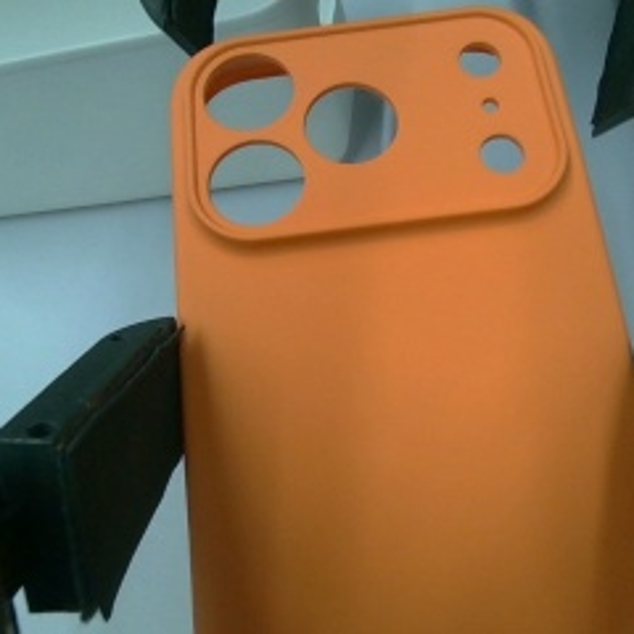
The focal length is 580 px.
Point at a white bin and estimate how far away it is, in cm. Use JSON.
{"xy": [9, 125], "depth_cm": 25.9}
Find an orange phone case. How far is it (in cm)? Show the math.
Position in the image: (426, 490)
Edge pixels: (185, 341), (620, 318)
Size in the image = √((620 - 185)² + (341 - 318)²) = 436 px
Real size ≈ 6.7 cm
Distance from the camera = focal length · real size / size in the image = 580 · 6.7 / 436 = 8.9 cm
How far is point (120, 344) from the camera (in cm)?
8.1
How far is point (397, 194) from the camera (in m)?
0.093
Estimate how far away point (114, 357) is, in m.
0.076
